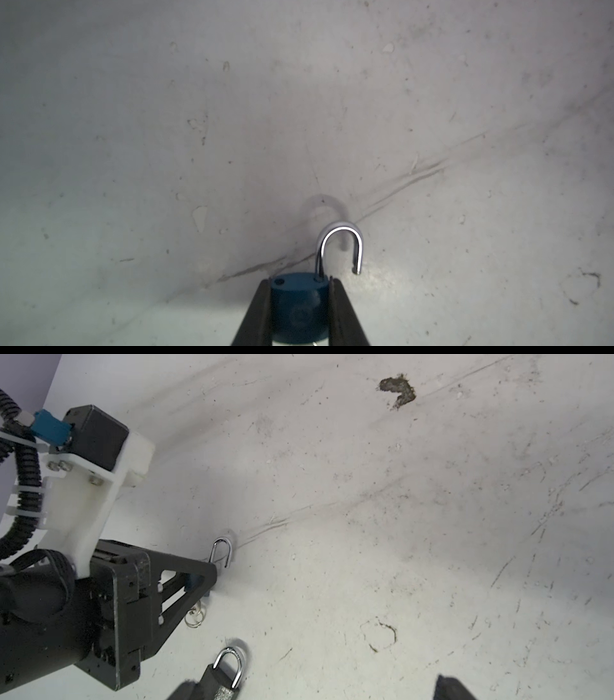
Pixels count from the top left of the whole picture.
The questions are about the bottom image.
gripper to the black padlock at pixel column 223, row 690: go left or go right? left
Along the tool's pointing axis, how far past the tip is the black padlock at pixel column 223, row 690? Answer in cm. 10.8
